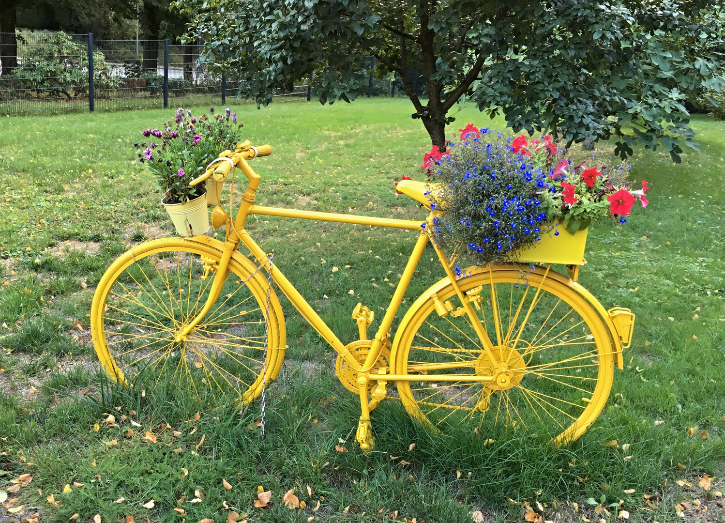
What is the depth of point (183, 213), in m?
2.51
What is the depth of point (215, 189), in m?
2.60
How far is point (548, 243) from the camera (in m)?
2.29
